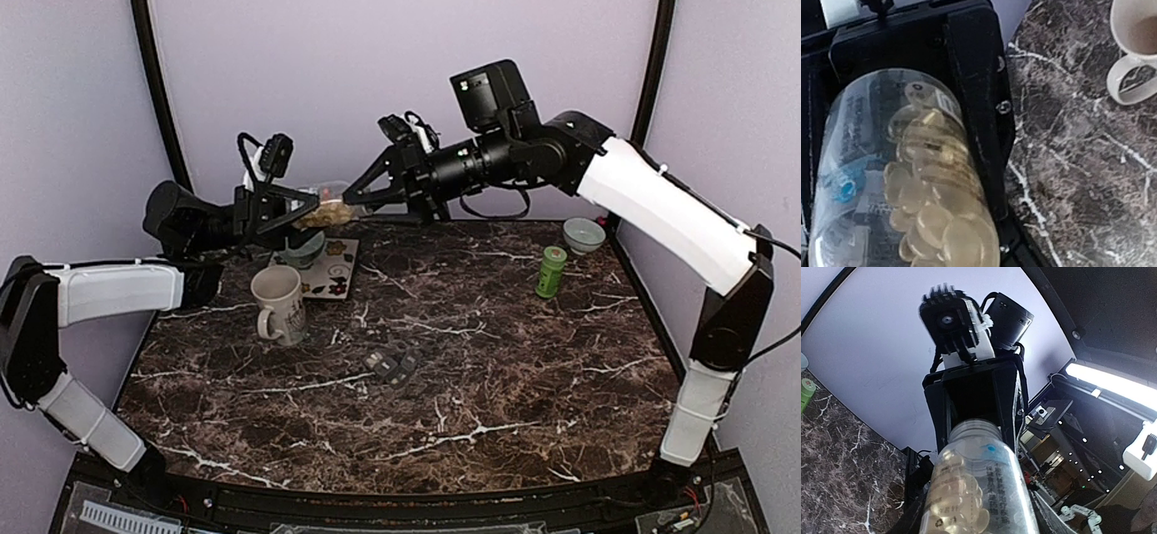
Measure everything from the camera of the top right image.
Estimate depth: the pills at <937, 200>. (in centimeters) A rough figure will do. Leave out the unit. 9
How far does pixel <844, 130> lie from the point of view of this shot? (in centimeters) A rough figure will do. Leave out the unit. 11
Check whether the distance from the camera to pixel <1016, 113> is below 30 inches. yes
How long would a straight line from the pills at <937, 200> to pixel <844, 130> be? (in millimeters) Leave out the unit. 40
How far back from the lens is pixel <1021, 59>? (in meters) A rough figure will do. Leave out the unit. 0.64
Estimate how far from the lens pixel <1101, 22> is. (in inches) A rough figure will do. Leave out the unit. 21
